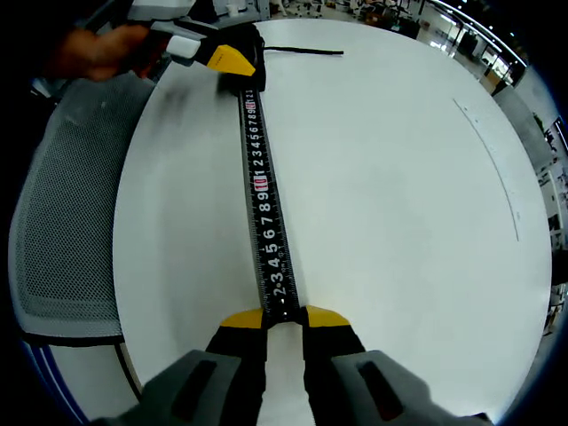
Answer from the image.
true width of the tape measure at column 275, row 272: 23 mm
